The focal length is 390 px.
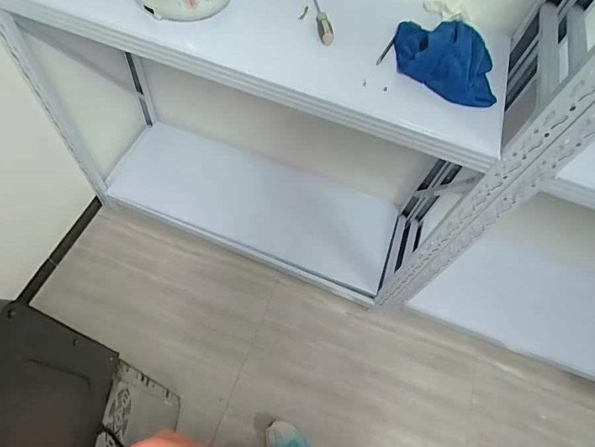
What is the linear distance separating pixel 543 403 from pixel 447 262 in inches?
32.49

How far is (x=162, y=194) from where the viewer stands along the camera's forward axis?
189.6 cm

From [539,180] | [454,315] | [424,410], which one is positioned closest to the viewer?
[539,180]

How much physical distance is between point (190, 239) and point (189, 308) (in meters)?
0.355

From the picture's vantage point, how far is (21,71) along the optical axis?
1.023 metres

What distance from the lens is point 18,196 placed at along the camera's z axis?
1.189 m

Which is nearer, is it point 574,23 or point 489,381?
point 574,23

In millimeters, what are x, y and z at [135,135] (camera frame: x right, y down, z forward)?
(-717, -391, 1721)

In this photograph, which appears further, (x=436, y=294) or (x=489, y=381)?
(x=436, y=294)

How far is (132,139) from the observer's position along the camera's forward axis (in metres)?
1.716

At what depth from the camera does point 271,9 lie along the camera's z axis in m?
0.926

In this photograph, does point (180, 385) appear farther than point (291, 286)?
No

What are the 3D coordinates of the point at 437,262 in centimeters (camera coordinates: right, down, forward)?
(40.1, 11.0, 110.7)

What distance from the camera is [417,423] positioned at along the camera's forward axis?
1.315m

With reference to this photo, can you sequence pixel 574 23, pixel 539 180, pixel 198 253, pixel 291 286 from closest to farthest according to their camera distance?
pixel 539 180, pixel 574 23, pixel 291 286, pixel 198 253

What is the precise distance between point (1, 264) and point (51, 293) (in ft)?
0.940

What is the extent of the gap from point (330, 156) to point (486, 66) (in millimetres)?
858

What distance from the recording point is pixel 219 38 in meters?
0.945

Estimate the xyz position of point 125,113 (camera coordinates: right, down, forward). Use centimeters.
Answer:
(-71.3, -45.6, 160.6)

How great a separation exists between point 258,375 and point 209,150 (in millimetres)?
1033

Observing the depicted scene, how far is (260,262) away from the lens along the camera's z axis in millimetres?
1620

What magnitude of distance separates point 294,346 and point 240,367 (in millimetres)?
216

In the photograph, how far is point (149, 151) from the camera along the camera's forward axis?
178.4cm
